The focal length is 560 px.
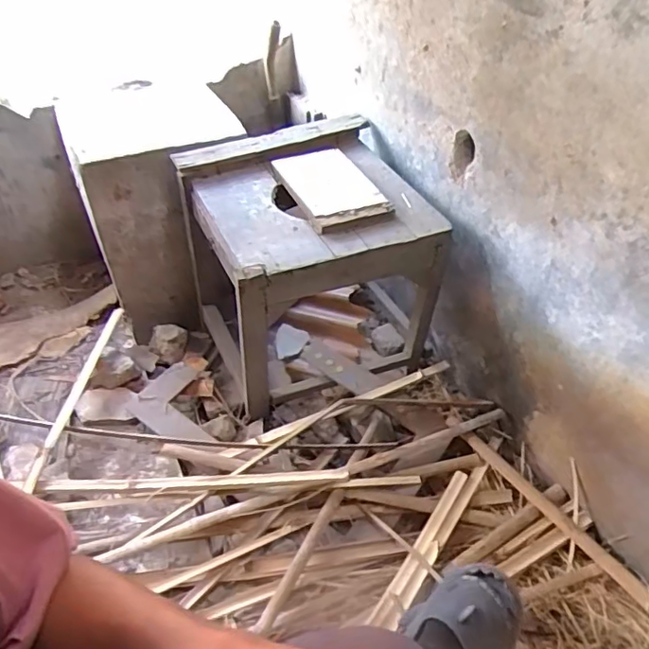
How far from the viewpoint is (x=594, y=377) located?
92.6 cm

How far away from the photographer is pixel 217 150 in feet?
3.811

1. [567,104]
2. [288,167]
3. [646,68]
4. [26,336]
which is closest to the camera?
[646,68]

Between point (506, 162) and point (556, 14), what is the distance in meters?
0.237

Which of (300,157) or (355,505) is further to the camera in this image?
(300,157)

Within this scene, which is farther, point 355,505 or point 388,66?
point 388,66

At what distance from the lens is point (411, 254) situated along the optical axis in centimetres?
100.6

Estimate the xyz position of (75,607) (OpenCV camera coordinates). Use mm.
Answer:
(-176, 200, 394)

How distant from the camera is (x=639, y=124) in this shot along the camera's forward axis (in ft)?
2.389

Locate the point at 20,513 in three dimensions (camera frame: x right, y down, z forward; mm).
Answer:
(-221, 137, 406)

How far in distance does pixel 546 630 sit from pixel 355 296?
0.882 m

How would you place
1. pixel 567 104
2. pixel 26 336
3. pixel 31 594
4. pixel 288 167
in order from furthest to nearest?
pixel 26 336 > pixel 288 167 > pixel 567 104 > pixel 31 594

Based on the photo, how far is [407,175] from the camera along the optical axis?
1224 mm

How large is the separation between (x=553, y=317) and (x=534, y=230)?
0.513ft

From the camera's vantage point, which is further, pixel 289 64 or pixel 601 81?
pixel 289 64

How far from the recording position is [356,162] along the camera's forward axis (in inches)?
46.94

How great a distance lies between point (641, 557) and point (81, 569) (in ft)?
3.028

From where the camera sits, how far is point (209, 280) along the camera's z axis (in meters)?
1.353

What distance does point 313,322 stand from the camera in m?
1.462

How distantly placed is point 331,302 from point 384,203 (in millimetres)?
431

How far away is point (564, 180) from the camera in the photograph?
86.0cm

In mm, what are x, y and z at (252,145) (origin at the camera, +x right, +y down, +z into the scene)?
(-155, -384, 1196)

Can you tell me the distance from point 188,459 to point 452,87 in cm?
86.7
